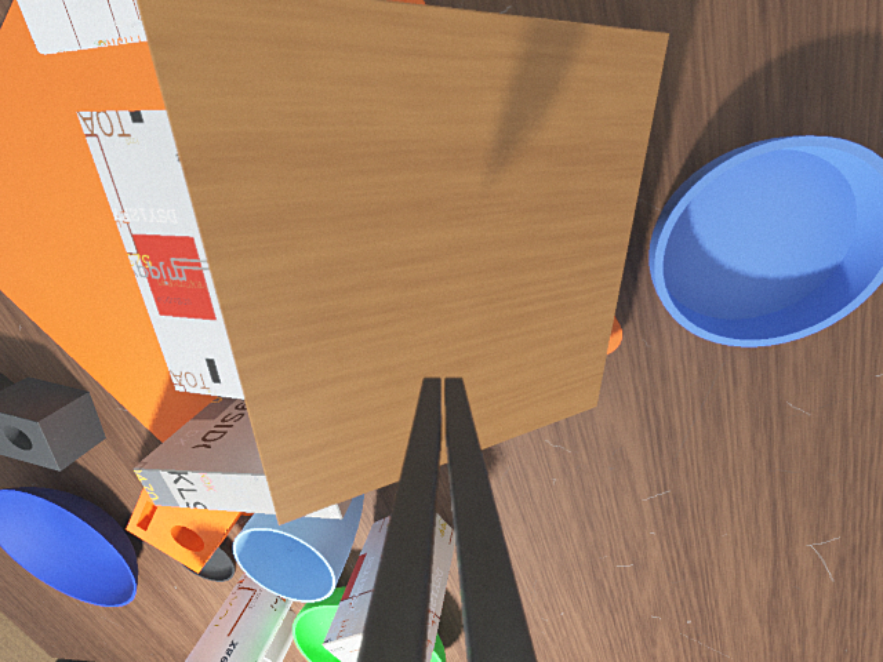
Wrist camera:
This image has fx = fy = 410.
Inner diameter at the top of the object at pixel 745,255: 9 centimeters
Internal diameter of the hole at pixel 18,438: 3 centimeters
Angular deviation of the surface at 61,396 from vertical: 0 degrees
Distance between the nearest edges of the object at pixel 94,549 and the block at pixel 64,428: 6 centimeters
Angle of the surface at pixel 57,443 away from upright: 1 degree
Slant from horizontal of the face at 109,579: 39 degrees
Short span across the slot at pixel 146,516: 1 centimeter
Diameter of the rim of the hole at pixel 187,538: 3 centimeters
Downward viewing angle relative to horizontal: 61 degrees
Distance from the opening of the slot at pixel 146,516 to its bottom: 1 centimeter
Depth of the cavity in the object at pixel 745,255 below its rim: 2 centimeters
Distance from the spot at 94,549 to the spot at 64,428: 24 centimeters
